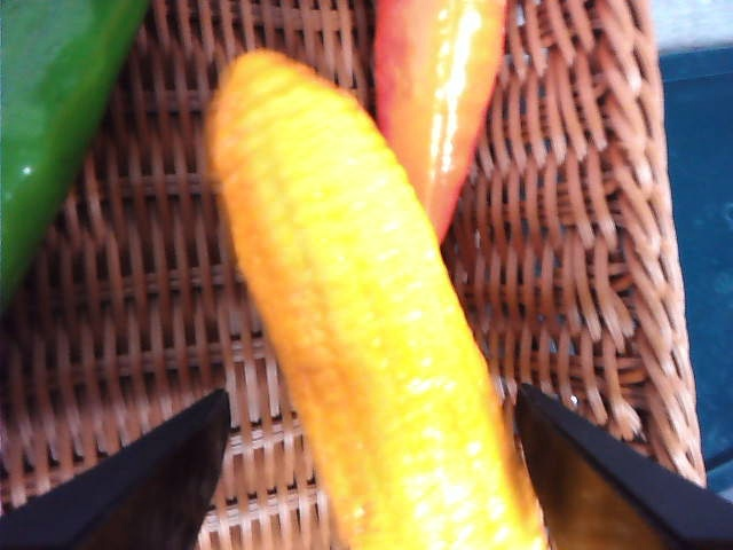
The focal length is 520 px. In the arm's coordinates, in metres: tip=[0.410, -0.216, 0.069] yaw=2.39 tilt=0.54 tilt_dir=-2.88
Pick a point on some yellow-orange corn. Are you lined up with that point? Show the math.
Yellow-orange corn: pixel (356, 345)
Going straight down, the gripper lands at: (379, 400)
Error right in the image ≈ -0.008 m
Error up in the image ≈ 0.013 m
Image right, in the arm's axes = (cos(yaw), sin(yaw)) = (cos(2.39), sin(2.39)) = (-0.731, 0.683)
Image up, in the arm's axes = (-sin(yaw), cos(yaw)) = (-0.683, -0.731)
Move = error right × image right + error up × image up = -0.008 × (-0.731, 0.683) + 0.013 × (-0.683, -0.731) = (-0.003, -0.015) m
Goal = tip + move = (0.410, -0.216) + (-0.003, -0.015) = (0.407, -0.231) m
Length of the move = √((-0.003)² + (-0.015)²) = 0.015 m
Lined up (within 0.02 m)? 0.015 < 0.02, so yes
